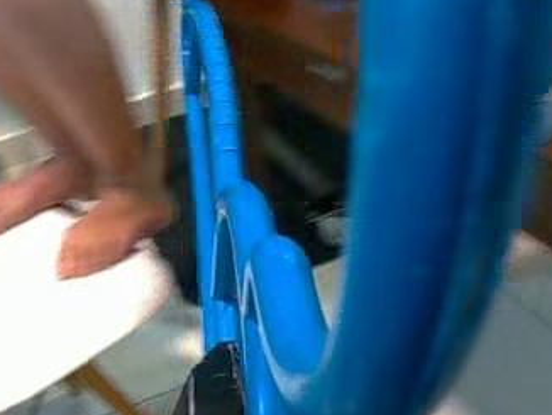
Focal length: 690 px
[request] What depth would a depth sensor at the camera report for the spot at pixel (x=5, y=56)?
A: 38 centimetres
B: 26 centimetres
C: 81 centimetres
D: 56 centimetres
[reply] C: 81 centimetres
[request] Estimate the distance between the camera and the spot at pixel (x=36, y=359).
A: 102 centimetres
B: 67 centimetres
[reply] B: 67 centimetres
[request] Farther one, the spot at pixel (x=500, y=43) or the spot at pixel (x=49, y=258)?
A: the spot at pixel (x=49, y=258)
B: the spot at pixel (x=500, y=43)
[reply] A: the spot at pixel (x=49, y=258)
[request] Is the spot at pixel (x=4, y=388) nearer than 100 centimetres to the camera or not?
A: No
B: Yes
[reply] B: Yes
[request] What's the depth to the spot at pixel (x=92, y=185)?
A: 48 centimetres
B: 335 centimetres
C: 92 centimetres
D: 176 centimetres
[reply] C: 92 centimetres
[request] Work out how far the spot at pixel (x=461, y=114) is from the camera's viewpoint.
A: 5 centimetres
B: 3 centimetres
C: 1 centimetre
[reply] A: 5 centimetres
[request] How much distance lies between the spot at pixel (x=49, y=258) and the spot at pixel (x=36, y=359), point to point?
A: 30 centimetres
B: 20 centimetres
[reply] B: 20 centimetres
